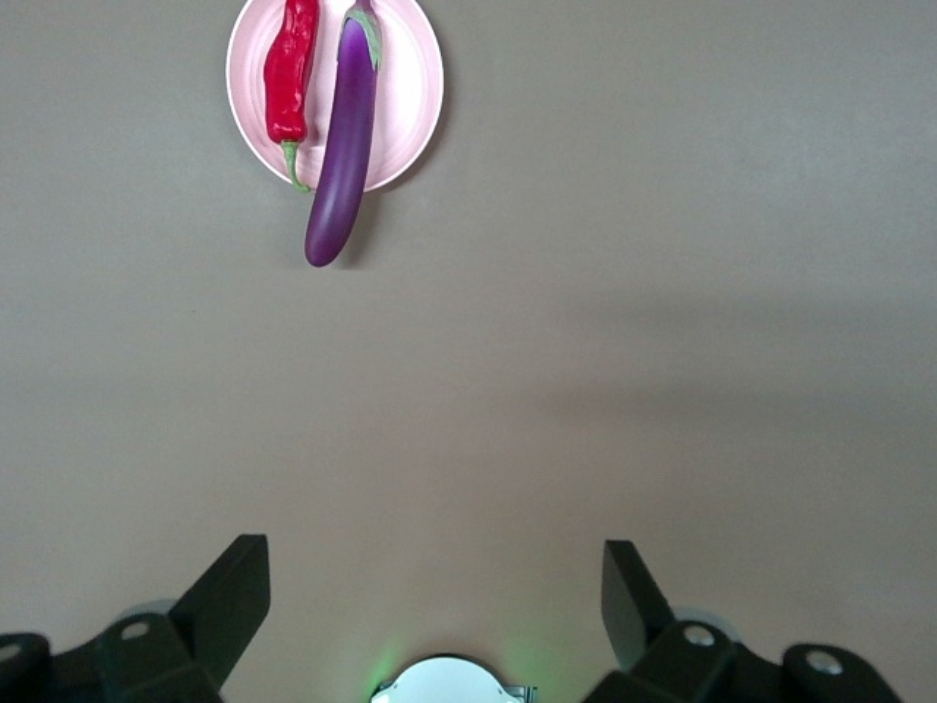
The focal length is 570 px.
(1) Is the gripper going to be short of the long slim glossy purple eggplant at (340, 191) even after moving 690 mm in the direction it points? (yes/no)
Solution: no
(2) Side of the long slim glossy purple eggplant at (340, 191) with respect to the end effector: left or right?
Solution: left
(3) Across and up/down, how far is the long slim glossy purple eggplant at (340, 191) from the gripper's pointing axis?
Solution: left by 105 mm, then up by 177 mm
